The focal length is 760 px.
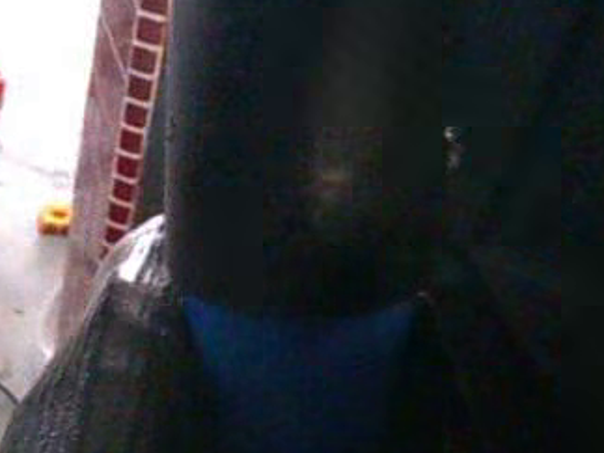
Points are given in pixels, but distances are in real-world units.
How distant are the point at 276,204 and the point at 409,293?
0.59 inches

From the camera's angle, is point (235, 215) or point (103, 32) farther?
point (103, 32)

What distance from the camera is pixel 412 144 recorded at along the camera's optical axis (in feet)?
0.203

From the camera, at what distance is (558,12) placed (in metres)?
0.427

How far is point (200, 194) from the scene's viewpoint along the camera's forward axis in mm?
63

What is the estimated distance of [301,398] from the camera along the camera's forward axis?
0.218 ft

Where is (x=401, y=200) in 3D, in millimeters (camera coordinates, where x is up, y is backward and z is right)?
(2, -63, 8)

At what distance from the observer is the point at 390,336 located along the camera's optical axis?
0.067m

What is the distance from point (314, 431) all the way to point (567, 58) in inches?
16.27

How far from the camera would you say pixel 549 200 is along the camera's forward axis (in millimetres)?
481

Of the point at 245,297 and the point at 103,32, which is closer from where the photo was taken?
the point at 245,297

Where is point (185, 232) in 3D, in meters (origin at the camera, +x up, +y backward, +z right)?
(-0.001, -0.065, -0.010)

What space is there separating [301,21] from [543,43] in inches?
16.21

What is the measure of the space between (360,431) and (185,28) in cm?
3.8

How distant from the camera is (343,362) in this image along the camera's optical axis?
6.6cm

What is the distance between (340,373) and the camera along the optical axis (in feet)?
0.217

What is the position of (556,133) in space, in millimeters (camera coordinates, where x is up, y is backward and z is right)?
(54, -460, 146)

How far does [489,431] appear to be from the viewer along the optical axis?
0.062 m

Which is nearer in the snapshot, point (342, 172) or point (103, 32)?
point (342, 172)
